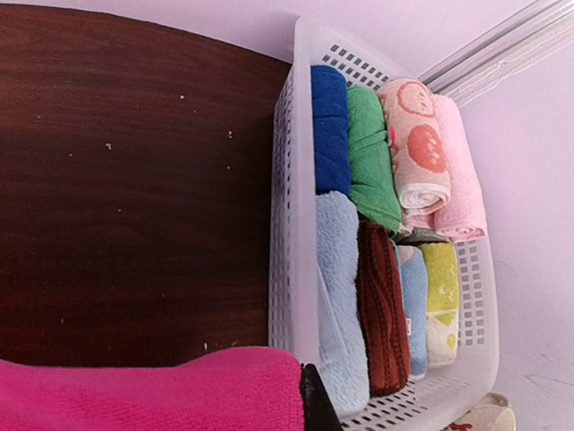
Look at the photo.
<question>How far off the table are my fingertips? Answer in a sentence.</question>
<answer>The fingertips are 0.138 m off the table.</answer>
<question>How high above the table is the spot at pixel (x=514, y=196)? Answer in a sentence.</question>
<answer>Measured up from the table, the spot at pixel (x=514, y=196) is at 0.143 m.</answer>
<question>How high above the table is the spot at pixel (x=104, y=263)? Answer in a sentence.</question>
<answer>Relative to the table, the height of the spot at pixel (x=104, y=263) is 0.000 m.</answer>
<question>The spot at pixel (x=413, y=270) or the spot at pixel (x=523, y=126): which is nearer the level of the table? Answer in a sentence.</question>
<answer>The one that's lower is the spot at pixel (x=413, y=270).</answer>
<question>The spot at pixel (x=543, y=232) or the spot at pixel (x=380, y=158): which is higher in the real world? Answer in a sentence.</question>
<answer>Of the spot at pixel (x=543, y=232) and the spot at pixel (x=380, y=158), the spot at pixel (x=543, y=232) is higher.</answer>
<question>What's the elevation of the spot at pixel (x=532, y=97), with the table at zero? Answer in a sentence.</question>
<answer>The spot at pixel (x=532, y=97) is 0.215 m above the table.</answer>
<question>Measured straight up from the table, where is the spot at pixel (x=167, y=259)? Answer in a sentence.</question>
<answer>The spot at pixel (x=167, y=259) is 0.000 m above the table.</answer>
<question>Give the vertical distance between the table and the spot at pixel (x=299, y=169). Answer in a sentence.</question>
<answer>Measured up from the table, the spot at pixel (x=299, y=169) is at 0.103 m.</answer>
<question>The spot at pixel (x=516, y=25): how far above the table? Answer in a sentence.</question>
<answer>The spot at pixel (x=516, y=25) is 0.248 m above the table.</answer>
